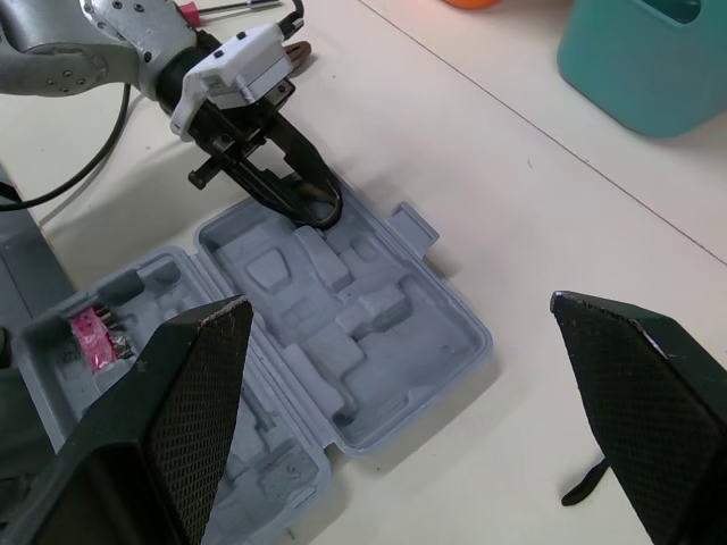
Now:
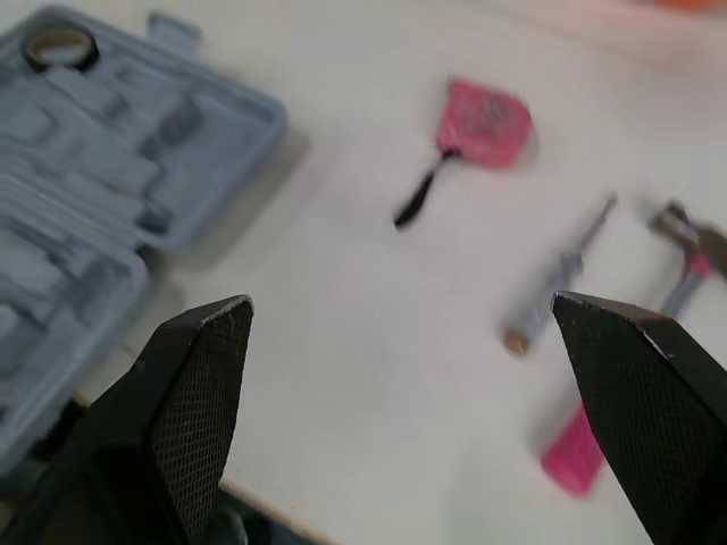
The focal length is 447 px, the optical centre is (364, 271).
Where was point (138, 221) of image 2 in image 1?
[333, 416]
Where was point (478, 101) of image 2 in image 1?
hidden
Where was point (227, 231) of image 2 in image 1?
[403, 442]
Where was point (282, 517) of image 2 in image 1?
out of view
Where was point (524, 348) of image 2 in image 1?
out of view
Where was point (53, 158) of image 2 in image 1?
[280, 313]
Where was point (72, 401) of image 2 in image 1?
out of view
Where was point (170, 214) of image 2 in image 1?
[360, 406]
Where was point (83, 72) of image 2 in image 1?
[324, 231]
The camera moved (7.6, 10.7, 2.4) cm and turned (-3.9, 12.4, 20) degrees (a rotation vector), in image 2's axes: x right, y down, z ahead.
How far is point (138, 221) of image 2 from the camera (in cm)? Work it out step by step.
In image 1: (333, 416)
Lens distortion: small
Corrected for the turn = (333, 416) rotated by (3.9, -12.4, -20) degrees = (284, 406)
Parallax in y = 406 - 221 = 185 px
Pixels from centre = 406 - 271 = 135 px
Depth = (focal length · move down - pixels from centre · move ahead) / parallax = (447 · 10.7 - 135 · 2.4) / 185 = (4782.9 - 324) / 185 = 4458.9 / 185 = 24.1 cm
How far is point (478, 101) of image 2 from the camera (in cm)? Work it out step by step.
In image 1: hidden, so can't triangulate
Depth by eye ≈ 29.3 cm
